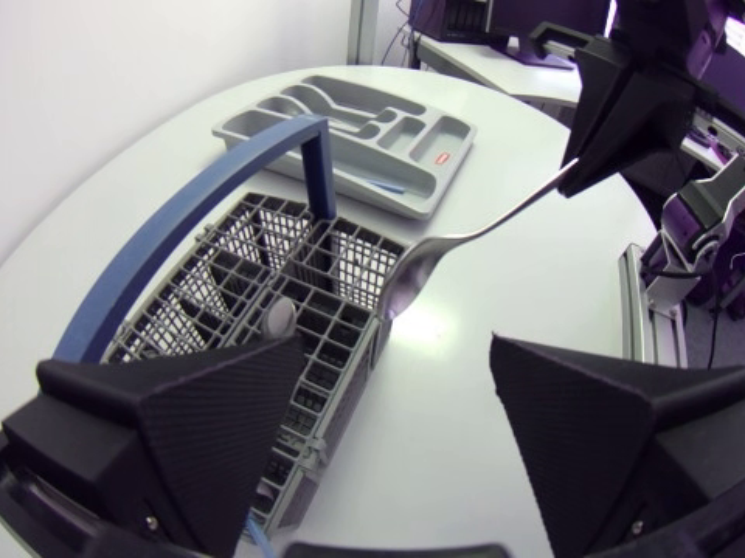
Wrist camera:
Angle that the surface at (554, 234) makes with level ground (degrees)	0
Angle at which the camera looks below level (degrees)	52
